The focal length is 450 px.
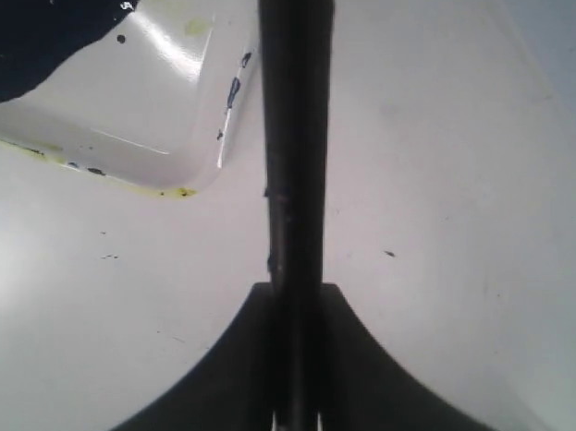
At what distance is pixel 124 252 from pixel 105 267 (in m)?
0.017

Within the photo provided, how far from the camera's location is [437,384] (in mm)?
269

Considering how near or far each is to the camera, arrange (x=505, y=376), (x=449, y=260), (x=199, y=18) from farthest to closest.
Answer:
(x=505, y=376) > (x=449, y=260) > (x=199, y=18)

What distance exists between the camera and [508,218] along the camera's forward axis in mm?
204

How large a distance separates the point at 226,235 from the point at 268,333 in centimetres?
14.6

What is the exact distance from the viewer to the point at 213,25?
0.171 metres

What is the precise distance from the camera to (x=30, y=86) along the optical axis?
19.4cm

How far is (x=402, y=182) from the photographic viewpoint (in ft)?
0.657

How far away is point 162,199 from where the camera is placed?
22.1 centimetres

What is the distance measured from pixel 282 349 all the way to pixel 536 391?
0.778 feet

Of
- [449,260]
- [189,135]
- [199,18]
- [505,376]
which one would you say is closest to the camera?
[199,18]

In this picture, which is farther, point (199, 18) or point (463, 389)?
point (463, 389)

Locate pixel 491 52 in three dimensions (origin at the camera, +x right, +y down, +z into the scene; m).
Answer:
(0.075, -0.060, 0.167)

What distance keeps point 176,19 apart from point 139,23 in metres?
0.015

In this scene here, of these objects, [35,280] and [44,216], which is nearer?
[44,216]

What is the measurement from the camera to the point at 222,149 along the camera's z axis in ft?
0.664

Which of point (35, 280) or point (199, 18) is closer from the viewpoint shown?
point (199, 18)

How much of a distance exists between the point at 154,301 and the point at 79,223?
6.0 cm

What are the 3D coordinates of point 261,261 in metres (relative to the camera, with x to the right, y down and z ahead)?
(-0.014, 0.024, 0.235)

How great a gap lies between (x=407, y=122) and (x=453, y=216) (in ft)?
0.168

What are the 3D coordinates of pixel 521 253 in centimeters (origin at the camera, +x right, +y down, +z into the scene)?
(10.8, 1.7, 21.3)

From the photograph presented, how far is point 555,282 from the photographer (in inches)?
8.64

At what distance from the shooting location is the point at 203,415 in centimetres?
6.2
